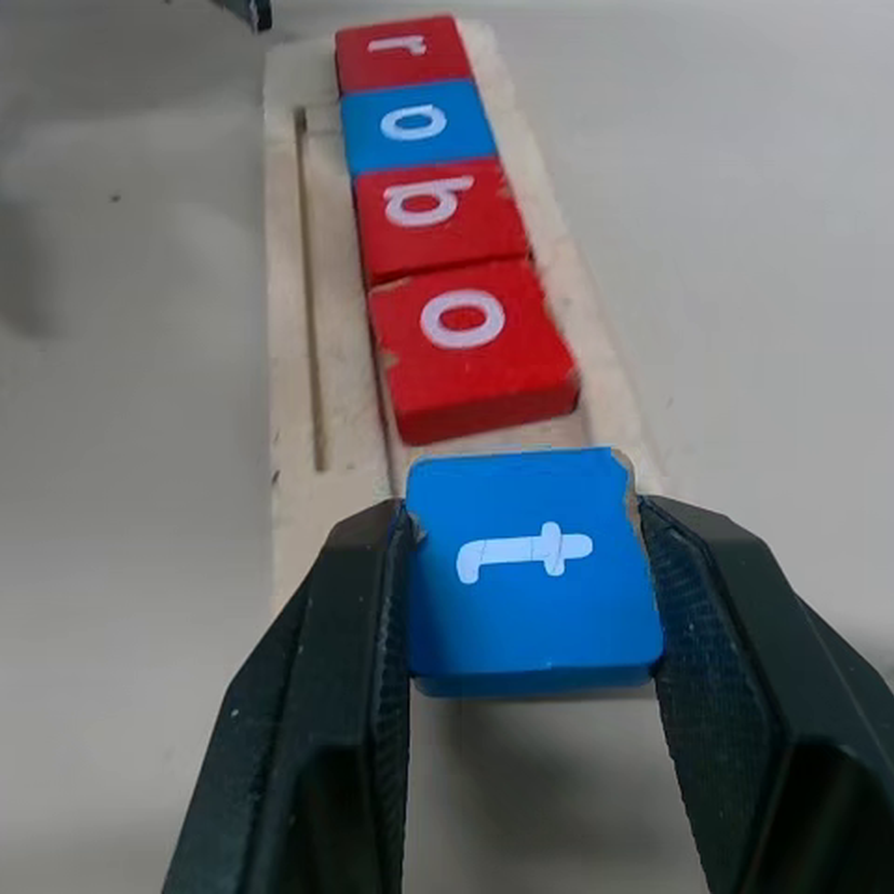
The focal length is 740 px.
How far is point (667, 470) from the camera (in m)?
0.121
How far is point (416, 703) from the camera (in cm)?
10.4
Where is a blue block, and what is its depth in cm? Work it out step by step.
Location: (533, 600)
Edge pixels: (526, 454), (538, 694)
Apparent span = √((538 - 526)² + (694 - 454)²) = 240 px
Real span ≈ 3.2 cm
Depth = focal length × real span / apparent span = 740 × 3.2 / 240 = 9.9 cm
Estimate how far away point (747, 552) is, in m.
0.078
